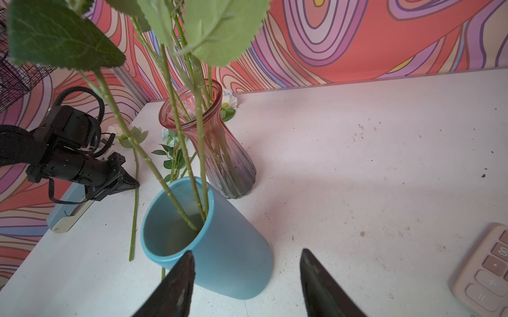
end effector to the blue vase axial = 0.055 meters
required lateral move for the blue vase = Left
